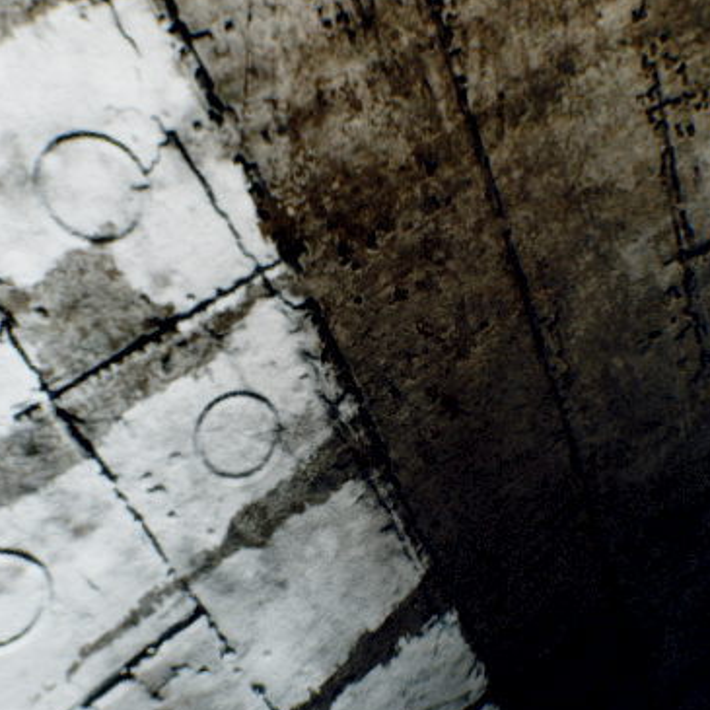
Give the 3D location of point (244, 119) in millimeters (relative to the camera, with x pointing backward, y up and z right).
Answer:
(-763, 275, -133)

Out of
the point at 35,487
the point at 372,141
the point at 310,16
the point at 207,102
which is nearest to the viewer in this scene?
the point at 35,487

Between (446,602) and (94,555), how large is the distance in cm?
58

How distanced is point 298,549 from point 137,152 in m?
0.54

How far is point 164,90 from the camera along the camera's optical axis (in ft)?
2.33

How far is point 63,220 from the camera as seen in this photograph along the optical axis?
2.17ft

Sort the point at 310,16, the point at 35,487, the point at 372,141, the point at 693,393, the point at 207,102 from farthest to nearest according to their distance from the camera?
the point at 693,393, the point at 372,141, the point at 310,16, the point at 207,102, the point at 35,487

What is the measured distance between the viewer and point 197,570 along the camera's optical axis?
76 centimetres

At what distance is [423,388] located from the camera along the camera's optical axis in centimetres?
94

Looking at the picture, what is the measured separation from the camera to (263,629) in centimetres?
82

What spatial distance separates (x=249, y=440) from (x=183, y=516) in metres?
0.13

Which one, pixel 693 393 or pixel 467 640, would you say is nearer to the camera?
pixel 467 640

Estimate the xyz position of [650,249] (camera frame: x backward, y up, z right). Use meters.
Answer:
(-1.10, 0.17, 0.50)

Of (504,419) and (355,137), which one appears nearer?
(355,137)

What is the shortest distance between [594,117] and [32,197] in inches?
32.1

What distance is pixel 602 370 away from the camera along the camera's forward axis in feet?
3.66

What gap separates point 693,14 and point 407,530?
0.89 meters

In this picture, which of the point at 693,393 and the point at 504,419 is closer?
the point at 504,419

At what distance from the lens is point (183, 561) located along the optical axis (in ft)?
2.48

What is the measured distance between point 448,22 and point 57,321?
647 millimetres

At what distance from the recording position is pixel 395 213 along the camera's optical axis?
0.89 m

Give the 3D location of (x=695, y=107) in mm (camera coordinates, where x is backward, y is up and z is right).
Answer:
(-1047, 385, 538)

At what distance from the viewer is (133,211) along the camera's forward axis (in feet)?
2.29
